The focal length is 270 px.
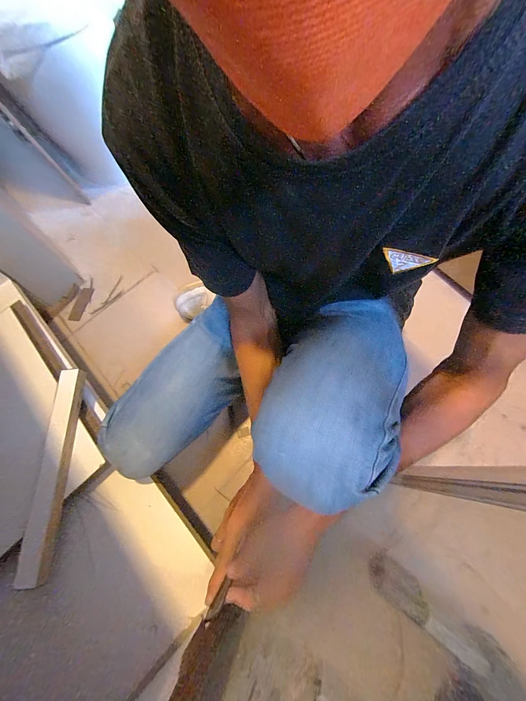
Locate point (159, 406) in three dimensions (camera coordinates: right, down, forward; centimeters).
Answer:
(-15.6, 8.5, 41.2)

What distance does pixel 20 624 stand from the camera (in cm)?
35.8

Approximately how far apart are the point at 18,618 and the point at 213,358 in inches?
16.79

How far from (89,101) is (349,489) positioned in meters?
1.588

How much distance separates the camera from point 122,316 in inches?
32.47

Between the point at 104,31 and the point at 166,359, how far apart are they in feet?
5.056

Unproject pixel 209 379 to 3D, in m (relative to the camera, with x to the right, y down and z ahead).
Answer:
(-0.086, 0.047, 0.438)

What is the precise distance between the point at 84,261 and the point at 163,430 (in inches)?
33.22

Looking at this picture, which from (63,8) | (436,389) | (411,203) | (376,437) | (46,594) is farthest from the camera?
(63,8)

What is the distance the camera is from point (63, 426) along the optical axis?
0.456m

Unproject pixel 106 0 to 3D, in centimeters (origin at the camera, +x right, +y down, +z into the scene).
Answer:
(-62.3, -139.3, 108.0)

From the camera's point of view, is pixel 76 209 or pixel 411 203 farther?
pixel 76 209

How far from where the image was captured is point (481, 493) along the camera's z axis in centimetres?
19.4

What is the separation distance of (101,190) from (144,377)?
986 millimetres

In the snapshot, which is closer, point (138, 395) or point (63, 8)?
point (138, 395)

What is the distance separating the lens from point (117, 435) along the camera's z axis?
0.408m

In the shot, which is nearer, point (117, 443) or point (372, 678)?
point (117, 443)

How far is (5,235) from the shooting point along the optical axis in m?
0.760

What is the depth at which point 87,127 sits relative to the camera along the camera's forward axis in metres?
1.057

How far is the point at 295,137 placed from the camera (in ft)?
0.916

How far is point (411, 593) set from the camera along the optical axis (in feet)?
1.496

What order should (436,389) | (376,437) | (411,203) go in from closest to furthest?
1. (376,437)
2. (411,203)
3. (436,389)

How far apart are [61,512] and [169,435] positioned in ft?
0.684
